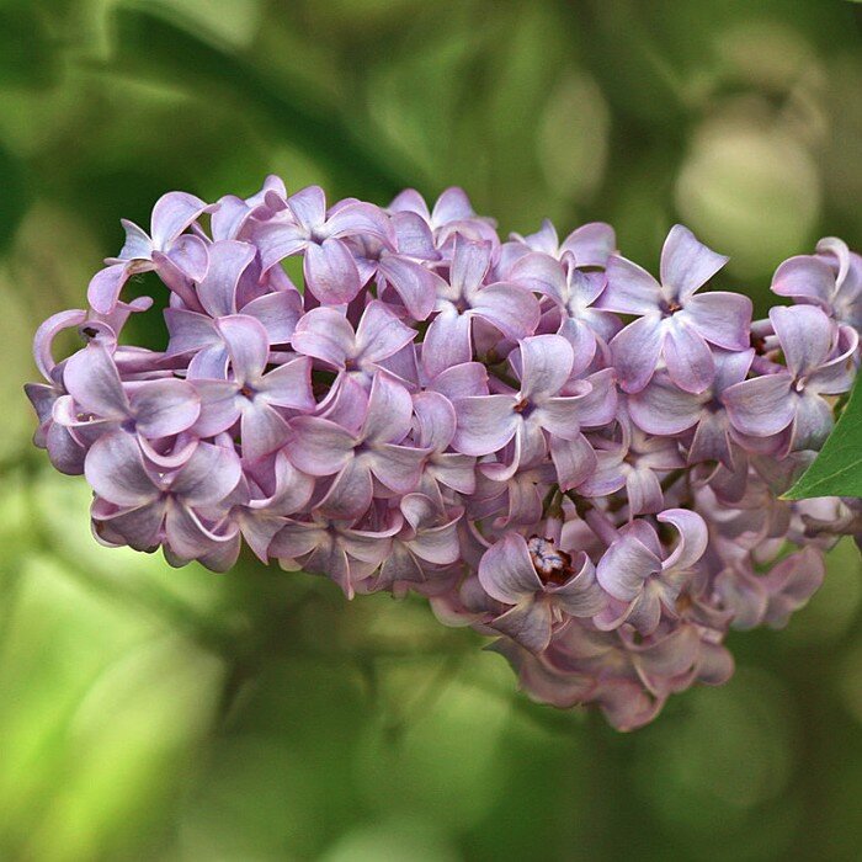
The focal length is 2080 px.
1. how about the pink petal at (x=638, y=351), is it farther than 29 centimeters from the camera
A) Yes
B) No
B
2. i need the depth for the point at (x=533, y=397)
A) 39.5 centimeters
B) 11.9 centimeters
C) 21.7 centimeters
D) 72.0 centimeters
C
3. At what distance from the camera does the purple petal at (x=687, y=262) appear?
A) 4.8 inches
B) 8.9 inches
B
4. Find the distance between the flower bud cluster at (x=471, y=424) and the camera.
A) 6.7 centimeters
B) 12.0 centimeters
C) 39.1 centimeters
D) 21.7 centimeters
D
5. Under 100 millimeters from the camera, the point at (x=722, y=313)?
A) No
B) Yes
A
